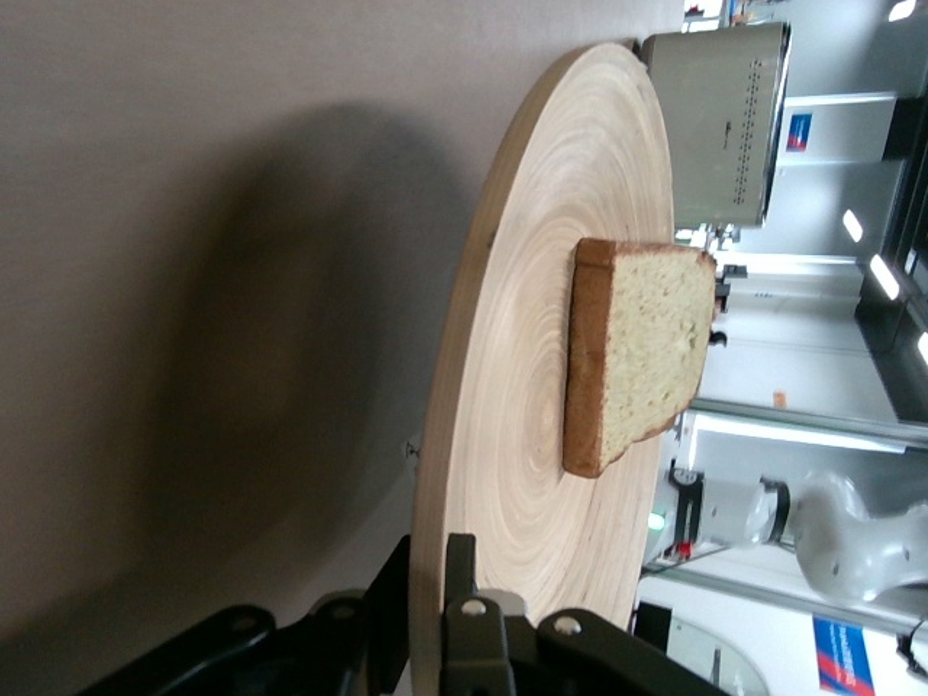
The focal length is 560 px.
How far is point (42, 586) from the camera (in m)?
0.12
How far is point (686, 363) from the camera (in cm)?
33.1
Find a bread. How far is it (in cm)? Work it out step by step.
Position in the image: (643, 300)
Endpoints: (633, 442), (646, 244)
Apparent size = √((646 − 633)² + (442 − 244)²) = 198 px
Physical size ≈ 10.1 cm
Distance = focal length × physical size / apparent size = 560 × 10.1 / 198 = 28.6 cm
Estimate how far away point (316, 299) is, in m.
0.20
